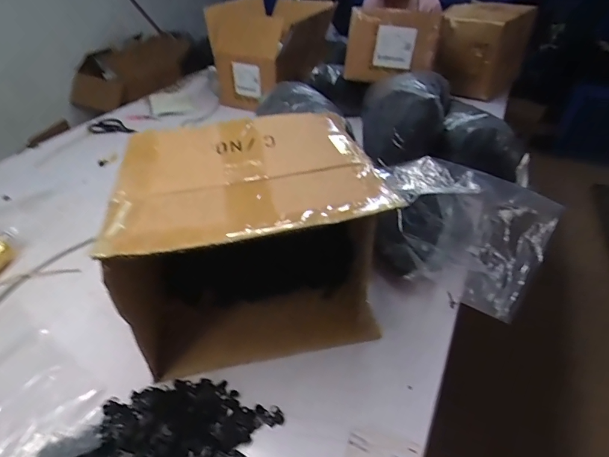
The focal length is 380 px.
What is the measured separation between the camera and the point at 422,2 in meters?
1.953

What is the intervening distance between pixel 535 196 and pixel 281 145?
17.13 inches

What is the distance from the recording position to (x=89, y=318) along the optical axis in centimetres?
63.6

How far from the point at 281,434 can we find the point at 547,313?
1608mm

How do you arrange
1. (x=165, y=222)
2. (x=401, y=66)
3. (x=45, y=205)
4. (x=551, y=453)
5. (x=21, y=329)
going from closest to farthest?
1. (x=165, y=222)
2. (x=21, y=329)
3. (x=45, y=205)
4. (x=401, y=66)
5. (x=551, y=453)

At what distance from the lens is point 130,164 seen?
1.747 ft

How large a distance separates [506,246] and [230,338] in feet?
1.653

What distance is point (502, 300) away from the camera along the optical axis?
61.6cm

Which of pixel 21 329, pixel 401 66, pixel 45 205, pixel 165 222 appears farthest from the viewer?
pixel 401 66

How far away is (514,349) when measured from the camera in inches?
63.92

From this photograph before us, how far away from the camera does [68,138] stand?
1157mm

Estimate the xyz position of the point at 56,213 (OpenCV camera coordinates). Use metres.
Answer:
(-0.576, -0.034, 0.885)

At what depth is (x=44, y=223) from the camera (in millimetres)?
871

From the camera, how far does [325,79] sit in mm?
1145

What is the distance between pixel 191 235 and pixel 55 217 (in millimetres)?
655

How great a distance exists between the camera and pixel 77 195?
0.922 m

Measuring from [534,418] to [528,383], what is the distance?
13.2 centimetres

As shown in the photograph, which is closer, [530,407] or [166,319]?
[166,319]

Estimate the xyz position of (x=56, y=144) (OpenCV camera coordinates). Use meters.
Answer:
(-0.728, -0.247, 1.121)

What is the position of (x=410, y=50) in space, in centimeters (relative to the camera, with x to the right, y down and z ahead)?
(29.1, -48.8, 104.4)

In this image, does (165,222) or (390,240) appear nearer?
(165,222)

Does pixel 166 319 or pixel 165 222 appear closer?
pixel 165 222

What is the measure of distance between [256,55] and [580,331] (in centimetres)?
167.9
